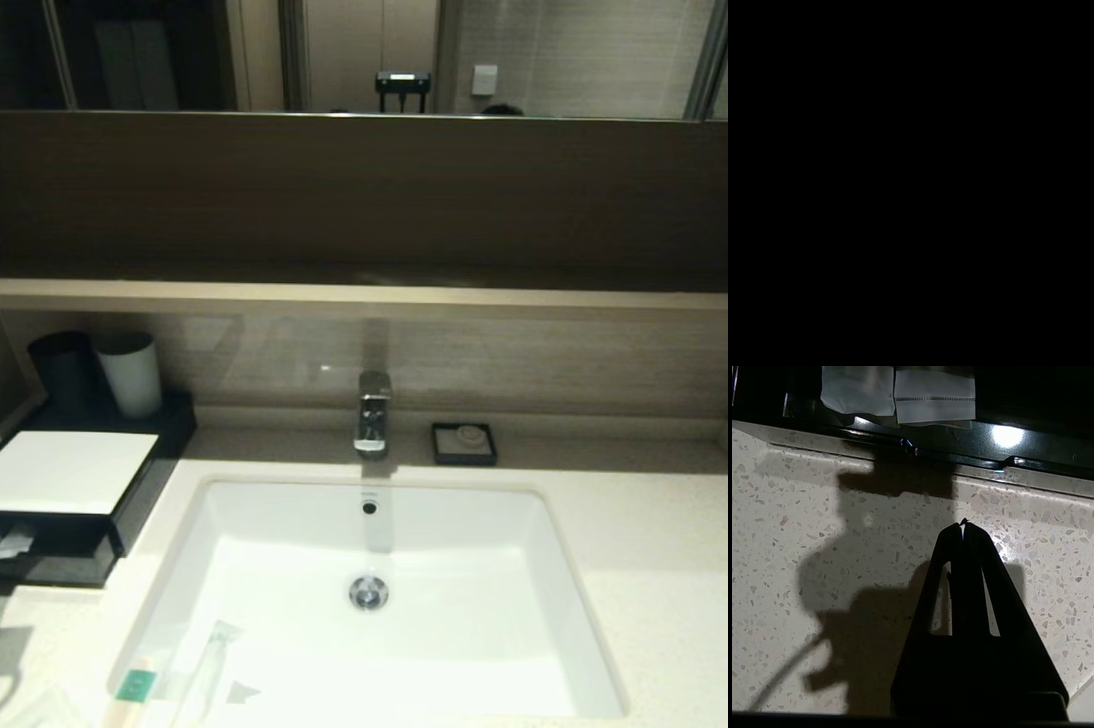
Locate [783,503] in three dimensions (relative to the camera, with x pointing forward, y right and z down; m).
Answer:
(0.201, -0.077, -0.026)

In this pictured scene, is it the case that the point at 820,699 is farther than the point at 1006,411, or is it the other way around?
the point at 820,699

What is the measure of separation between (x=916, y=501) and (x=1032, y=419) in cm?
7.8

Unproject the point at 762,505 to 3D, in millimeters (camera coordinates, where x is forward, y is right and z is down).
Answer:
(203, -90, -25)

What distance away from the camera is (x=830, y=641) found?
0.663 feet

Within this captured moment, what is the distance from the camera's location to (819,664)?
203mm

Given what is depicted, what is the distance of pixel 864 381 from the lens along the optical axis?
0.537 ft

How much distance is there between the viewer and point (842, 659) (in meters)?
0.201

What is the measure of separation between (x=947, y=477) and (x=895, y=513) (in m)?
0.037

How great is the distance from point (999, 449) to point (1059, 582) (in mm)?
84

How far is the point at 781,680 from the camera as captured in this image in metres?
0.206

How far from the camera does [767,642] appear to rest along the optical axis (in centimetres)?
20.6

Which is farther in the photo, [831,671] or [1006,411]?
[831,671]

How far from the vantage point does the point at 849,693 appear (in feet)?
0.661

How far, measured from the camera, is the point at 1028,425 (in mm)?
173

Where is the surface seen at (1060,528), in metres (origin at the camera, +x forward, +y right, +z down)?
(0.184, 0.085, -0.010)

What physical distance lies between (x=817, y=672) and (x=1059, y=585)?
0.507 feet

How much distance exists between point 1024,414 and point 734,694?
0.781ft

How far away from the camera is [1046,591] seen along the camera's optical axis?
18.7 centimetres

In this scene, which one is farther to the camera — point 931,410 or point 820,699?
point 820,699

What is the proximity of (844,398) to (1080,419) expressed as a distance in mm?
123
